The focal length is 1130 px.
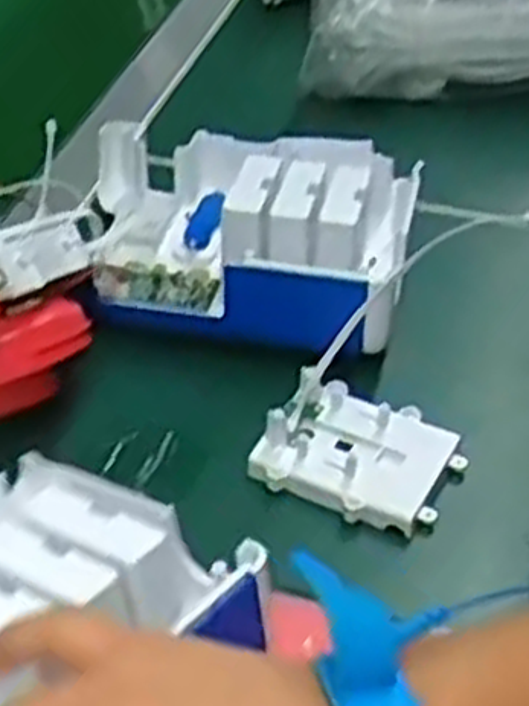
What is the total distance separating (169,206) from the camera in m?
0.652

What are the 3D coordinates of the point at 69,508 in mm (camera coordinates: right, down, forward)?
(-71, 57, 405)

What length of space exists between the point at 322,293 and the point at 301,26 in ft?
1.459

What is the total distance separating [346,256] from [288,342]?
0.052 metres

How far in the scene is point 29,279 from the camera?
1.599 feet

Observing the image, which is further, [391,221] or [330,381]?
[391,221]

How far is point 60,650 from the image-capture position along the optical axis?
0.329m

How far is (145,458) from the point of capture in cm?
52.6

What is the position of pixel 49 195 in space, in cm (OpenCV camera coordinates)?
(-10.8, -7.8, 57.7)

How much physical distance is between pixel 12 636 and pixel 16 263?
198 millimetres

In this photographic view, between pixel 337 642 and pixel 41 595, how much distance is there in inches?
4.07

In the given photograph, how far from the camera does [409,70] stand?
0.784 meters

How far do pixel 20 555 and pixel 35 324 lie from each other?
15.0 centimetres

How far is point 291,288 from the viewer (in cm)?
54.8

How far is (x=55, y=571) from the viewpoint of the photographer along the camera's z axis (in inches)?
14.58

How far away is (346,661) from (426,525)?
0.587ft

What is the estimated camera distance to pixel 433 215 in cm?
66.6

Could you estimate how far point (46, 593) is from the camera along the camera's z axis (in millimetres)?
362

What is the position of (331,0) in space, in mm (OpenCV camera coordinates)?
(43, -226, 758)
